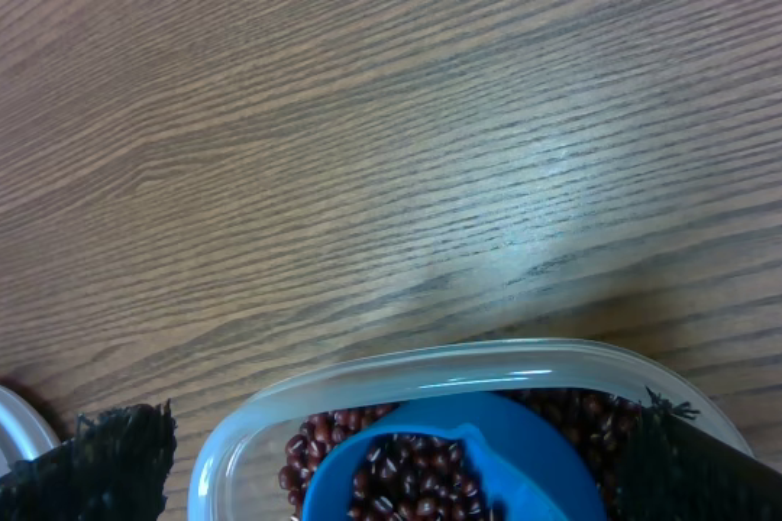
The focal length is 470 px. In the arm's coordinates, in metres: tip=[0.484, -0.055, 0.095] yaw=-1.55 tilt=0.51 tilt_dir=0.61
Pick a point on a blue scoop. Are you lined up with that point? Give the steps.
Blue scoop: at (526, 449)
Going straight down, the gripper lands at: (438, 392)
Error right in the image ≈ 0.023 m
Error up in the image ≈ -0.012 m
Image right, in the arm's axes = (cos(yaw), sin(yaw)) = (cos(-1.55), sin(-1.55)) = (0.021, -1.000)
Image up, in the arm's axes = (-sin(yaw), cos(yaw)) = (1.000, 0.021)
Move = error right · image right + error up · image up = 0.023 · (0.021, -1.000) + (-0.012) · (1.000, 0.021) = (-0.012, -0.023) m
Goal = tip + move = (0.484, -0.055) + (-0.012, -0.023) = (0.472, -0.078) m
Length of the move = √((-0.012)² + (-0.023)²) = 0.026 m
Lined up (within 0.02 m)? 0.026 ≥ 0.02, so no
